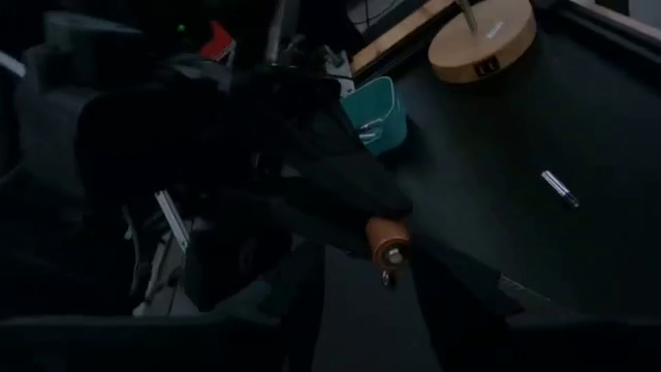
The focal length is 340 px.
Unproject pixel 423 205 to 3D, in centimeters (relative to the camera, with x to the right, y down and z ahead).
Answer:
(10.3, 2.0, 38.3)

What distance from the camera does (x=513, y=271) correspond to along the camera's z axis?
284mm

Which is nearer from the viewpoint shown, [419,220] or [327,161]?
[327,161]

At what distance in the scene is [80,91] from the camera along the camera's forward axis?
110 mm

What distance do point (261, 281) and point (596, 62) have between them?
1.431 feet

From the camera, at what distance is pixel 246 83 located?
12.2 cm

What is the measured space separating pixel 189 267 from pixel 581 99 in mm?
390

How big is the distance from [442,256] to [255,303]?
0.156 ft

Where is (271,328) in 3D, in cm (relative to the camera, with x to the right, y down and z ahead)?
(-1.0, 2.2, 5.2)

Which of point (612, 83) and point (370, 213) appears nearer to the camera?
point (370, 213)

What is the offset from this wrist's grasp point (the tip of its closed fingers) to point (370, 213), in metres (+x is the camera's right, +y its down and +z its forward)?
(0.003, -0.009, 0.012)

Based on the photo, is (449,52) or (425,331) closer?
(425,331)

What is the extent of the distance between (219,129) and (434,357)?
0.838 feet

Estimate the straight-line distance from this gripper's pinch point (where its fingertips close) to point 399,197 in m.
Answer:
0.023

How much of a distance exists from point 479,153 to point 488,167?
0.98 inches

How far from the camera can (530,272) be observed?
0.276 m

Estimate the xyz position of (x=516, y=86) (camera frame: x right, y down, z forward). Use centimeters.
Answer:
(22.1, -12.2, 40.2)

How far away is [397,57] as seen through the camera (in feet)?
1.969

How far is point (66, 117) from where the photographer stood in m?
0.109

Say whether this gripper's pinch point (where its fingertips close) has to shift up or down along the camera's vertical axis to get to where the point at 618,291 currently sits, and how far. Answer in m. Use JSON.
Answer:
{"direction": "down", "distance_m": 0.055}

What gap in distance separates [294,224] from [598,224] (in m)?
0.262

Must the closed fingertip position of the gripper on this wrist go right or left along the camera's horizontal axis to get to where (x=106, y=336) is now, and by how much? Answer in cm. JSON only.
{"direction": "left", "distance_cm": 3.4}

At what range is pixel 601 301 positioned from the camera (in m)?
0.237

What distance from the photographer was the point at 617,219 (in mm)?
261

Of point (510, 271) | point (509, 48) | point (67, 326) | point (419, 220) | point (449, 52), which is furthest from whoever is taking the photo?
point (449, 52)

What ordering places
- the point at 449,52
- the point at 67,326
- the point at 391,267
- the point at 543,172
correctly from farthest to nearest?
the point at 449,52 > the point at 543,172 > the point at 391,267 > the point at 67,326

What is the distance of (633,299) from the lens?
0.748ft
